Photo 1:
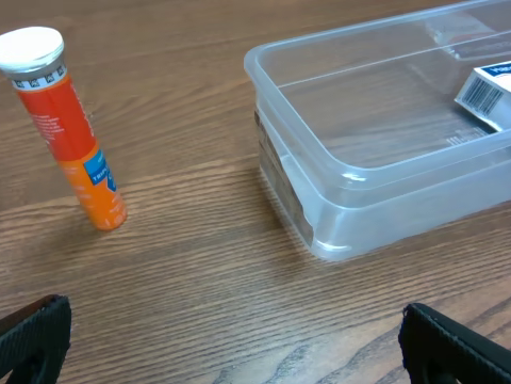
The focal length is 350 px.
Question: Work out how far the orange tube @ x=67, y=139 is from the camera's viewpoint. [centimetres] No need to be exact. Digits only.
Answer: 19

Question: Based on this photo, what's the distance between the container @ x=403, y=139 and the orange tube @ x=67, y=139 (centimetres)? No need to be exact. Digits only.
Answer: 28

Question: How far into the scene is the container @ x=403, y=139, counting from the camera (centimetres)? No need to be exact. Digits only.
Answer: 32

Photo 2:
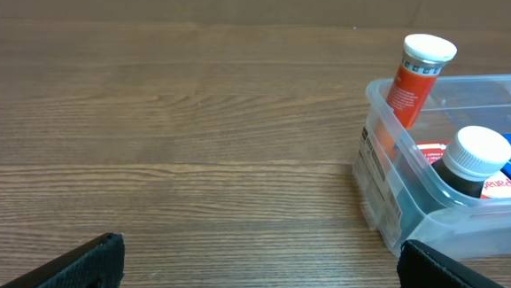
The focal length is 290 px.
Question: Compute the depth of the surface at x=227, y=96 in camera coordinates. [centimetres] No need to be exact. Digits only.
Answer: 39

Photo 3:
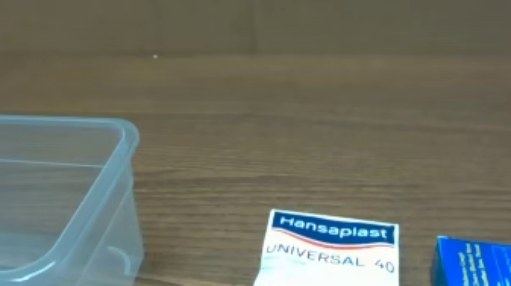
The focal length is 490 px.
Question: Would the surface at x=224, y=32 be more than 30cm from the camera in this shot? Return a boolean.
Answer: True

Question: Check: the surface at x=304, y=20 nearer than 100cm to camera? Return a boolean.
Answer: True

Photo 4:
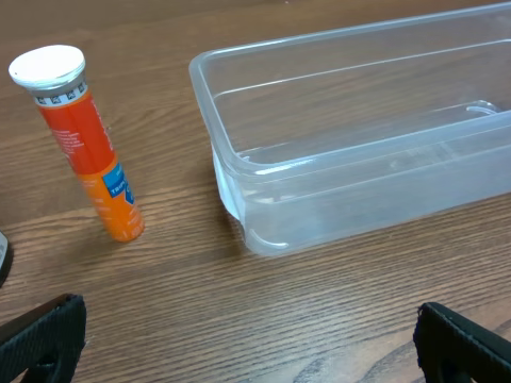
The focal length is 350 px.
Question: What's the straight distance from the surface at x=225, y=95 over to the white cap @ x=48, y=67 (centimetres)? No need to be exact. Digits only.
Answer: 13

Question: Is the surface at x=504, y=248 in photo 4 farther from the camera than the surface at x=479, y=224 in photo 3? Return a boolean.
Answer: False

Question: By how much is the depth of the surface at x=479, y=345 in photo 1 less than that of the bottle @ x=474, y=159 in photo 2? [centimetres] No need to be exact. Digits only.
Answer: 9

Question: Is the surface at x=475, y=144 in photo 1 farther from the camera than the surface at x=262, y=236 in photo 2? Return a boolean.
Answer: False

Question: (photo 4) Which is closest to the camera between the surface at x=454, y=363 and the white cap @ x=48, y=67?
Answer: surface at x=454, y=363

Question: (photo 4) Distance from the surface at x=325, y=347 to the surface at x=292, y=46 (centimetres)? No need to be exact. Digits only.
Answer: 21

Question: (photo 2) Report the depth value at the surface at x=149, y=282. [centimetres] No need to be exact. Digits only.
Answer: 21

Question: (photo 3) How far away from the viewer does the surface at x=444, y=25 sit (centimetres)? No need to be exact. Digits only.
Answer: 58

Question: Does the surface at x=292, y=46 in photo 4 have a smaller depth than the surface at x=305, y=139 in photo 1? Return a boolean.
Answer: False

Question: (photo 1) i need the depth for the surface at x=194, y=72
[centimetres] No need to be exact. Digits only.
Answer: 40

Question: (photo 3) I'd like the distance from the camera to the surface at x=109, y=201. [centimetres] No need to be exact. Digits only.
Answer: 25

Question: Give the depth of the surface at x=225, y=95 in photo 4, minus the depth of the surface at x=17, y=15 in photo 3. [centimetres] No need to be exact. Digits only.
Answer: -39

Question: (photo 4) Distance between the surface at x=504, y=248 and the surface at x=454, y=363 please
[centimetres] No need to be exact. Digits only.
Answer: 22

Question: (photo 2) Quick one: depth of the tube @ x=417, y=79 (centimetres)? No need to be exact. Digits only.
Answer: 20

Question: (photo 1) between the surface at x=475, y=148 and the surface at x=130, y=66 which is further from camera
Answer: surface at x=130, y=66

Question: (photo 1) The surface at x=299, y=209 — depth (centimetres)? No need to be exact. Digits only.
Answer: 23

